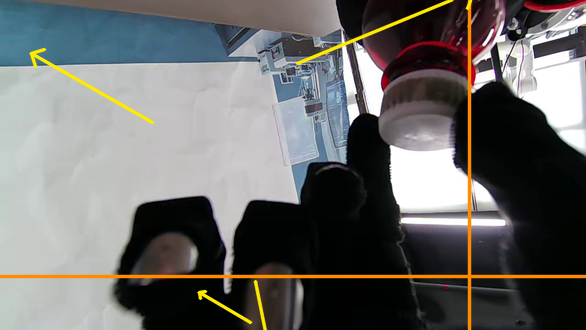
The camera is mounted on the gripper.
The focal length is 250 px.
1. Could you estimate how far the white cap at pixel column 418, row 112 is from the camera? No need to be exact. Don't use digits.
Eight centimetres
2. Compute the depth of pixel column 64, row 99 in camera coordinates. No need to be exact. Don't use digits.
Forty-one centimetres
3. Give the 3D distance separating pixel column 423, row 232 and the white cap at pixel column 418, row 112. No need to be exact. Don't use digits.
Three hundred thirty centimetres
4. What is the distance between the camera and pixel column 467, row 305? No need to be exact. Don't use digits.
Two hundred sixty-six centimetres
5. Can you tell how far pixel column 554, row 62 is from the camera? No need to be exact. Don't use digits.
Two hundred nine centimetres
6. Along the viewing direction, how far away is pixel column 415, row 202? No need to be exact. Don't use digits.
Two hundred eighty-two centimetres
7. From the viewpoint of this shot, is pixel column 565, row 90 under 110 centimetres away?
Nope
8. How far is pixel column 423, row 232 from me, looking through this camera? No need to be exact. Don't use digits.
Two hundred ninety-four centimetres
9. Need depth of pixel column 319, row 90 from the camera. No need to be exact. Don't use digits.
One hundred six centimetres
